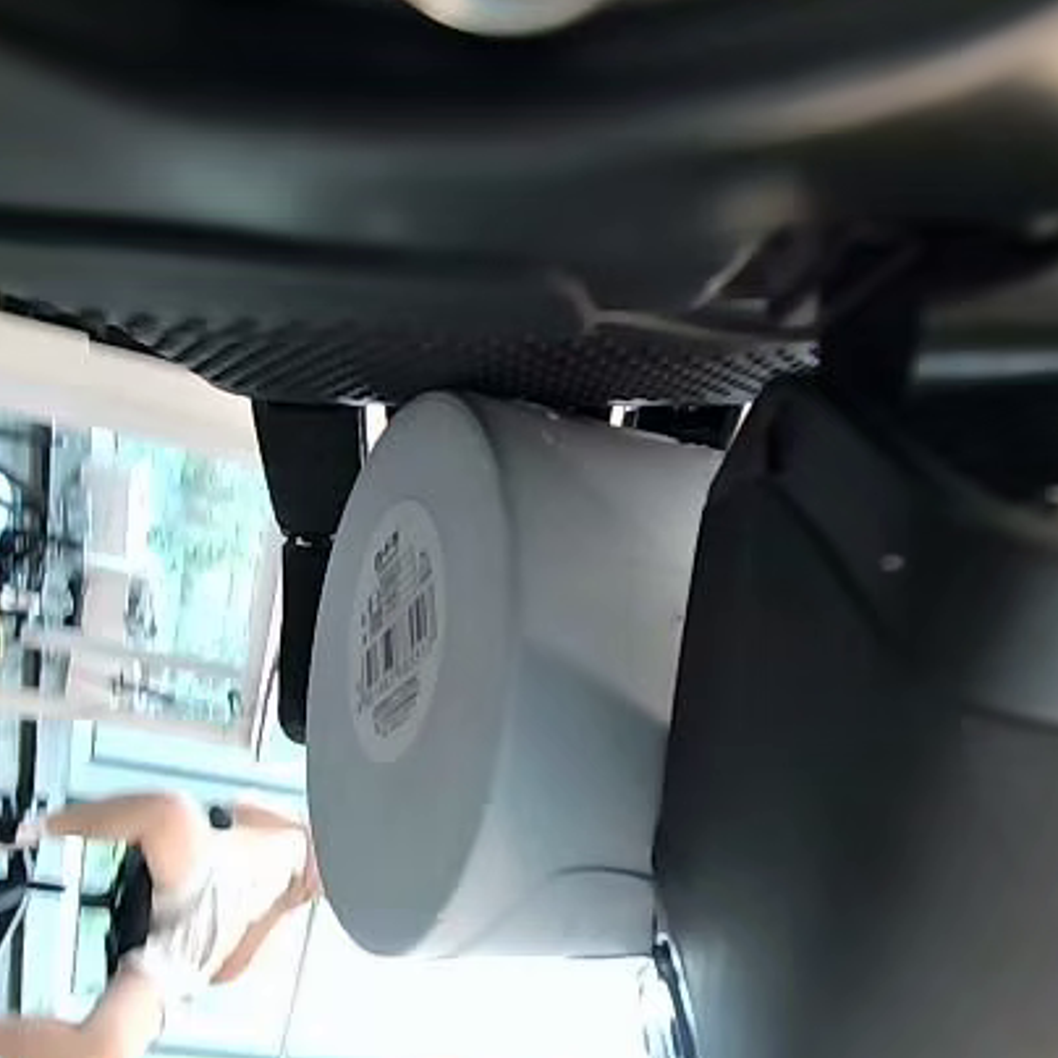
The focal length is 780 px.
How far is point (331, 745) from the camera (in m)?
0.100
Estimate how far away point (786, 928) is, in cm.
5.2
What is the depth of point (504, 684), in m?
0.069
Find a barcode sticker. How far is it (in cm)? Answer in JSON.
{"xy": [396, 601], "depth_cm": 9.0}
